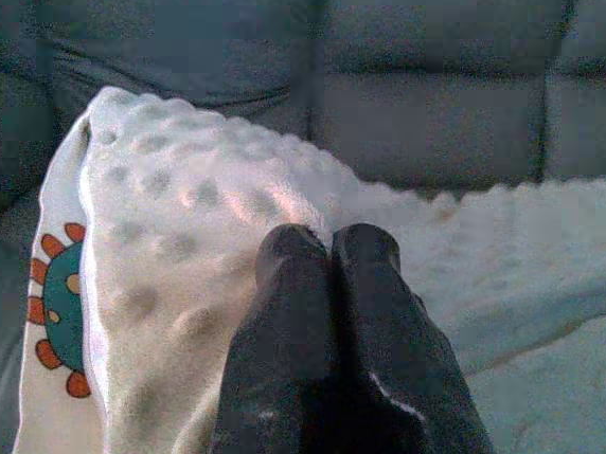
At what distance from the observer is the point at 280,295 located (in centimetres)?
6.8

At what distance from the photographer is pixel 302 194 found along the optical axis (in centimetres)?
11.6

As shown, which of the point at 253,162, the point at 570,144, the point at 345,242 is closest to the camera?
the point at 345,242

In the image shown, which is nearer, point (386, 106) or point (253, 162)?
point (253, 162)

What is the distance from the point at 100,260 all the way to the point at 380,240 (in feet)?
0.217

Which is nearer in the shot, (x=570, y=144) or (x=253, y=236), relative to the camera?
(x=253, y=236)

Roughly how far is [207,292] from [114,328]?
21 mm

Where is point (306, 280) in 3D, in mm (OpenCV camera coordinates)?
(1, 9, 72)

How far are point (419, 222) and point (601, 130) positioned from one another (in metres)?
1.055

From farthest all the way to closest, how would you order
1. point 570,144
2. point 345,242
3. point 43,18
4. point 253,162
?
point 570,144 → point 43,18 → point 253,162 → point 345,242

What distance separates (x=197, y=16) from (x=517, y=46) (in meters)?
0.664

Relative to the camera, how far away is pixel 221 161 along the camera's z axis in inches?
5.24

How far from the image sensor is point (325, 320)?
6.5 cm

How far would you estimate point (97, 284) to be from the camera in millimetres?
97

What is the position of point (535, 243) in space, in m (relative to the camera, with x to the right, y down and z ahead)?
(0.081, 0.006, 0.152)

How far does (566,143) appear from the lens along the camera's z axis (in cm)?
97.9

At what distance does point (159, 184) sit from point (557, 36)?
1.071 metres

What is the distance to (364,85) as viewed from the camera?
931mm

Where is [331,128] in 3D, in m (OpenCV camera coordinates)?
(0.061, -0.213, 0.938)

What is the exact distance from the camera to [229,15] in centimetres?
78.8

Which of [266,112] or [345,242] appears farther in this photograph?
[266,112]

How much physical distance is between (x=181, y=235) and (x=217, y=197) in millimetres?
16

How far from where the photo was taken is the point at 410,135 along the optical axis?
0.940 m
